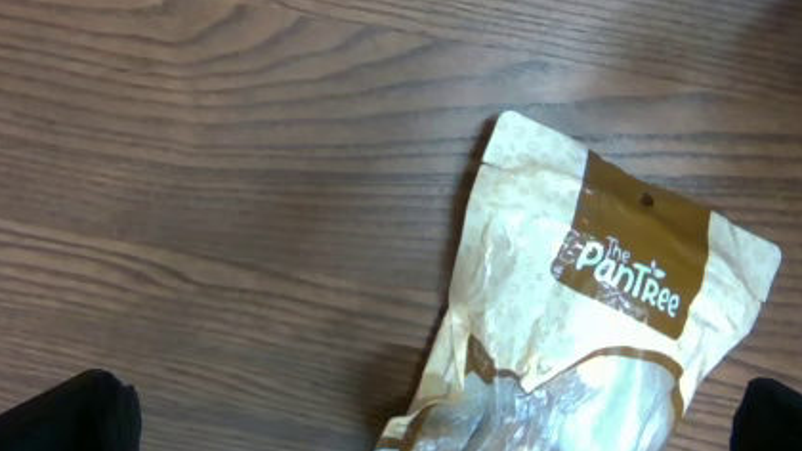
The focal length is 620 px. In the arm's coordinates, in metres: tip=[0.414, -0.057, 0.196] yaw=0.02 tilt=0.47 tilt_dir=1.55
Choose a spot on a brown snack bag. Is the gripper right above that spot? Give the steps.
Brown snack bag: pixel (610, 279)
Going straight down, the gripper lands at: (413, 266)
Gap right in the picture ≈ 0.082 m
Gap up in the picture ≈ -0.001 m
Picture right, in the arm's axes = (cos(yaw), sin(yaw)) = (cos(0.02), sin(0.02)) = (1.000, 0.020)
Picture up, in the arm's axes = (-sin(yaw), cos(yaw)) = (-0.020, 1.000)
Move = gap right × picture right + gap up × picture up = 0.082 × (1.000, 0.020) + (-0.001) × (-0.020, 1.000) = (0.082, 0.001) m
New position = tip + move = (0.414, -0.057) + (0.082, 0.001) = (0.496, -0.056) m
Distance to move = √(0.082² + 0.001²) = 0.082 m
Lined up (within 0.02 m)? 0.082 ≥ 0.02, so no
